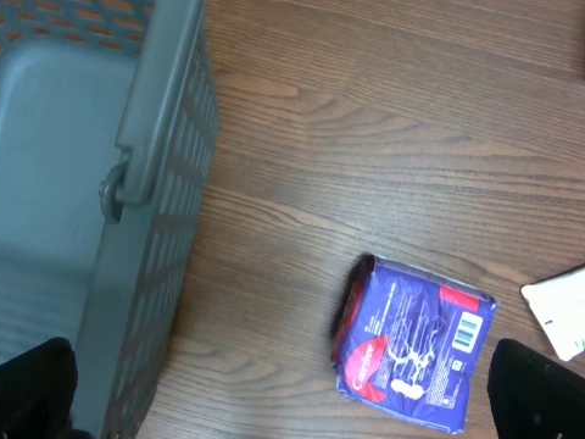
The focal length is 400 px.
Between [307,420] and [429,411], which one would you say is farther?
[307,420]

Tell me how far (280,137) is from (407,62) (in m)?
0.155

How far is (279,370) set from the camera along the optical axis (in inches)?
16.02

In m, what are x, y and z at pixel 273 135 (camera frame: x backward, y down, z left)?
(-0.416, -0.087, 0.020)

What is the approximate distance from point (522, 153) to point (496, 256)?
11.1 centimetres

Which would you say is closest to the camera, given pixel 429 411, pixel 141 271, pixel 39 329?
pixel 141 271

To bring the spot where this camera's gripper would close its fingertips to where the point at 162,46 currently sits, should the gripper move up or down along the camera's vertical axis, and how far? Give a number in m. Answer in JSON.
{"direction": "up", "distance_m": 0.109}

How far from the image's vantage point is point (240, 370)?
0.406m

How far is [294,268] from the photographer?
0.410m

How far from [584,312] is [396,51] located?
1.061 feet

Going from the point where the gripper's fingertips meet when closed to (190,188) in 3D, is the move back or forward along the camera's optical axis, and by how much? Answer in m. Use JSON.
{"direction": "forward", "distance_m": 0.219}

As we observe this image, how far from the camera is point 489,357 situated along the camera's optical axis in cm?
8.7

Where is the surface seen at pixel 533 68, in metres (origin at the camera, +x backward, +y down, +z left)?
(-0.421, -0.157, -0.251)

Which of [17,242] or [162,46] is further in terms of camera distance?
[17,242]

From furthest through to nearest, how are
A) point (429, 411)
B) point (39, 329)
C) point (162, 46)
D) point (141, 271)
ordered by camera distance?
point (39, 329)
point (429, 411)
point (141, 271)
point (162, 46)

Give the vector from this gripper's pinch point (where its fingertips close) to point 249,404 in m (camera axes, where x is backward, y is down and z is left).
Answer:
(-0.311, 0.157, 0.040)

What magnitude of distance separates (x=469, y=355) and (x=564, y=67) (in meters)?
0.314

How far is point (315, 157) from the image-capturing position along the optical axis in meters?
0.415

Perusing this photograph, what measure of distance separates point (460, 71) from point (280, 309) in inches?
12.24

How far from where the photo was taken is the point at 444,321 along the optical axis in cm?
35.2

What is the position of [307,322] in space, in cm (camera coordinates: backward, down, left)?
(-40.9, 10.6, -1.5)

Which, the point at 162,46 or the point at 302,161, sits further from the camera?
the point at 302,161

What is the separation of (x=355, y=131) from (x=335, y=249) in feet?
0.410

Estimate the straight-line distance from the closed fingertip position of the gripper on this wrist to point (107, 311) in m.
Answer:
0.120

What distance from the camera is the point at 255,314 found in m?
0.408

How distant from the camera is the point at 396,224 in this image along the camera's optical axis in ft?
1.356

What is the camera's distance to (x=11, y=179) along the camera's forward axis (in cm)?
40.3
